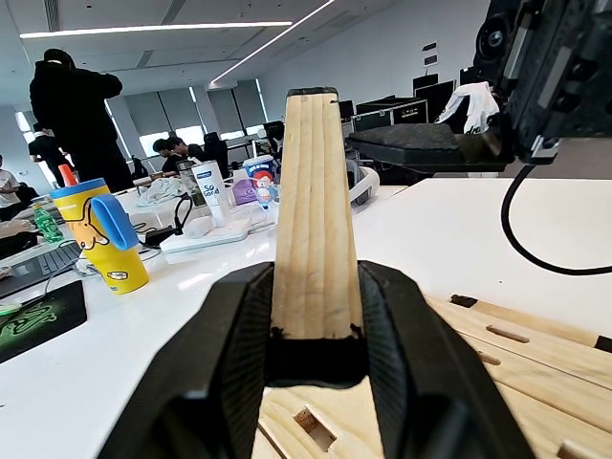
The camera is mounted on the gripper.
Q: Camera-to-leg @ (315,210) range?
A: Roughly 11.3 cm
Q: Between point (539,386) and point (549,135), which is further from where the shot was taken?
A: Point (539,386)
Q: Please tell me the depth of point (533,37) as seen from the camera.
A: Roughly 12.2 cm
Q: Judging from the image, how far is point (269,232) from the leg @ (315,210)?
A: Roughly 59.1 cm
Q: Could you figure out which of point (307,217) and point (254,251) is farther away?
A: Point (254,251)
